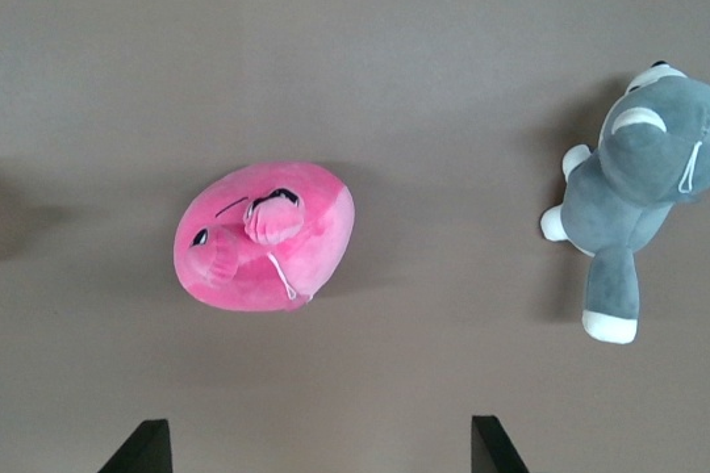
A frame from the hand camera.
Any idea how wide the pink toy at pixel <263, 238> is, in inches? Around 6.5 in.
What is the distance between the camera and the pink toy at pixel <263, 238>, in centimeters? Around 40.8 cm.
